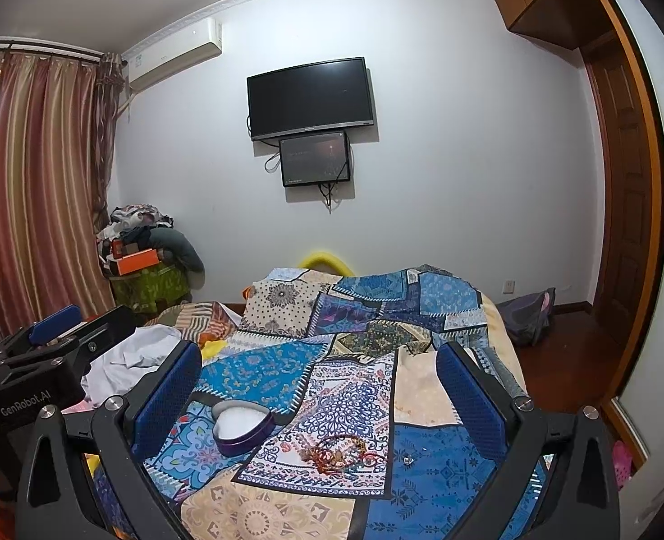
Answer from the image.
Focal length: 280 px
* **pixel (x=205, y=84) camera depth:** 58 inches
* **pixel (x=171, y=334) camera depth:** 41 inches
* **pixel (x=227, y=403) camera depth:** 16 inches
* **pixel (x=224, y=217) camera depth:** 69 inches
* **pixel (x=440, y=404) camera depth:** 15 inches
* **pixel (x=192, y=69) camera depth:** 57 inches
